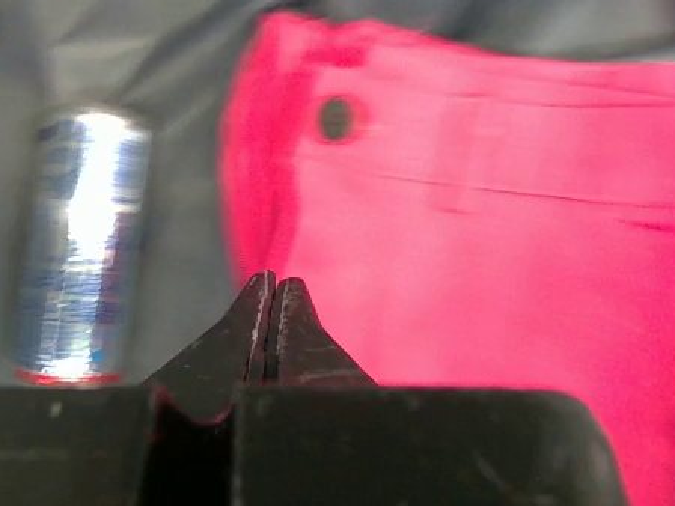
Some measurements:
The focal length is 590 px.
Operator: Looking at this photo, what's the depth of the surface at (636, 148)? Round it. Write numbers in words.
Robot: ten inches
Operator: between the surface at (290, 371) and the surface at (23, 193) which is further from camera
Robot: the surface at (23, 193)
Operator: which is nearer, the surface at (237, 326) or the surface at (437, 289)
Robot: the surface at (237, 326)
